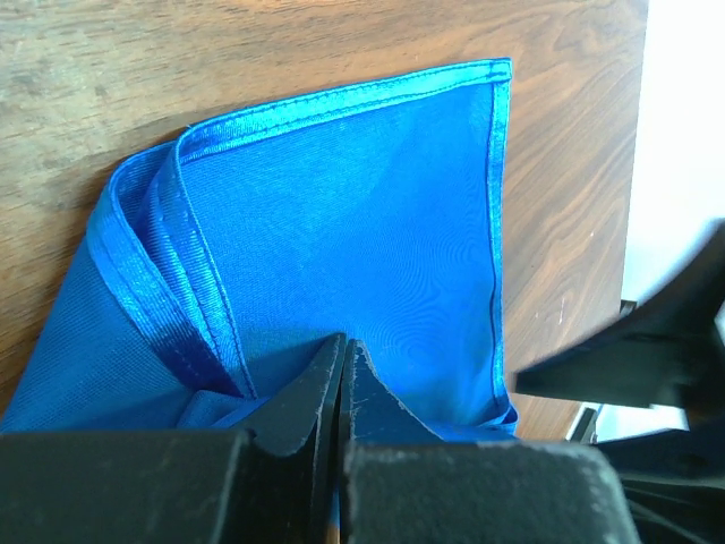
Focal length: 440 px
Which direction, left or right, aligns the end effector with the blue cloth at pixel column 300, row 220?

Left.

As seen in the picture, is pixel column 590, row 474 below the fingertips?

Yes.

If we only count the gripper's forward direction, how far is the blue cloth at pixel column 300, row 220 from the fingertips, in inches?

0.8 in.

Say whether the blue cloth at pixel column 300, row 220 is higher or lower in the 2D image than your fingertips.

Higher.

